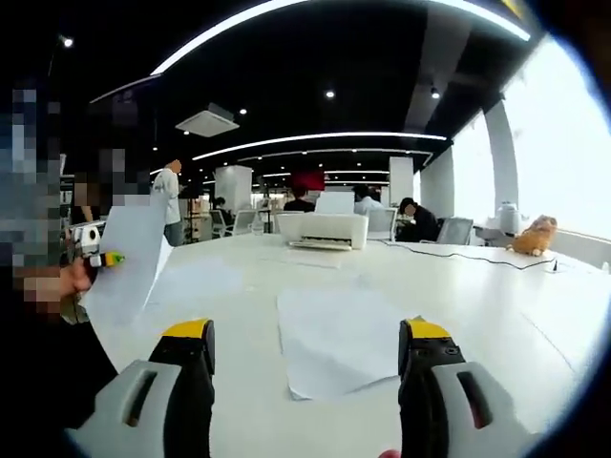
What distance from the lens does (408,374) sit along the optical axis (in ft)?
0.200

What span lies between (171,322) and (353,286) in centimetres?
37.7

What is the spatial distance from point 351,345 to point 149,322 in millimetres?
311

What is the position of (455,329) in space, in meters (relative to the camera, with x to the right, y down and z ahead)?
(0.230, 0.150, 0.218)

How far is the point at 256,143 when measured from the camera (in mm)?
4400

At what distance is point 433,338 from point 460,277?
1.731 ft

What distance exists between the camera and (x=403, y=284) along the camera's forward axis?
1.415 feet

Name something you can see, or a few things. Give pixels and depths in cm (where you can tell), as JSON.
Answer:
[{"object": "orange plush toy", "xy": [535, 234]}, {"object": "white printer", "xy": [325, 229], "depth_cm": 91.1}, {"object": "cable", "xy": [458, 254]}, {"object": "table", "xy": [496, 305]}, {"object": "flat sheet", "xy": [339, 339], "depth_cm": 24.2}]

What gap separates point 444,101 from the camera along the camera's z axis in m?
2.177

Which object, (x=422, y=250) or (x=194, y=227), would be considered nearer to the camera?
(x=422, y=250)

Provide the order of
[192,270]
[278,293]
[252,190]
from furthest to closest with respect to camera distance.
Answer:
[252,190] → [192,270] → [278,293]

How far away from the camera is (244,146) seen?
4487 millimetres

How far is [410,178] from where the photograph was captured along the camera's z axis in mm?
4877

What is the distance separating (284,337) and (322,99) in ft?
11.851

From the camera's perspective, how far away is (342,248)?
817 millimetres

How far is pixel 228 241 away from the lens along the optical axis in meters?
1.009

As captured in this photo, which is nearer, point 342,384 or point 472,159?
point 342,384

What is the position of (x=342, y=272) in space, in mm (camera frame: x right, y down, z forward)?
(100, 111, 540)
